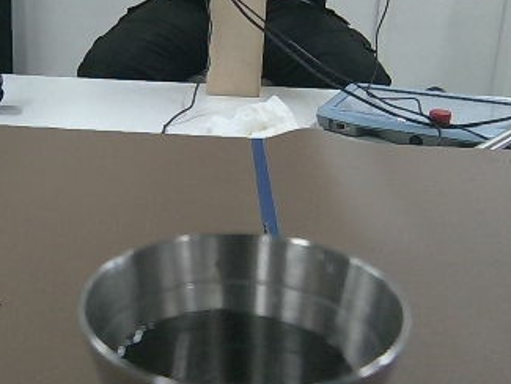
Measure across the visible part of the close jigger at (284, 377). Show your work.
Actual span ≈ 6.5 cm
Edge pixels: (101, 377), (386, 377)
Apparent span = 386 − 101 = 285 px
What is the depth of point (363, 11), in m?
2.47
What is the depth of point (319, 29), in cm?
149.2
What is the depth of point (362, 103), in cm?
111.1
